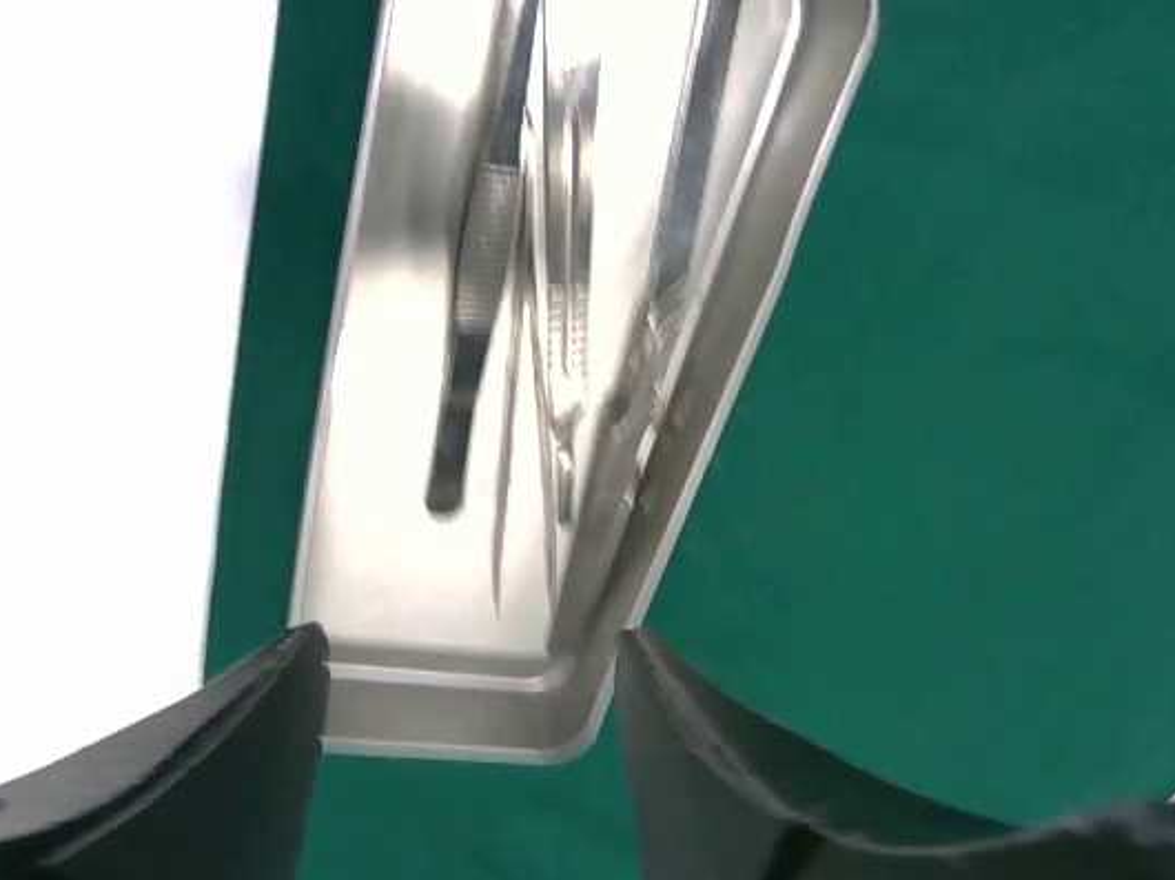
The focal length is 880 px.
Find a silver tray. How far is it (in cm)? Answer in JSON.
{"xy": [475, 615], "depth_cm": 25.2}
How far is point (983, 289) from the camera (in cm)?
21.8
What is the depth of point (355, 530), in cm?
23.1
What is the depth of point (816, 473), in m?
0.24
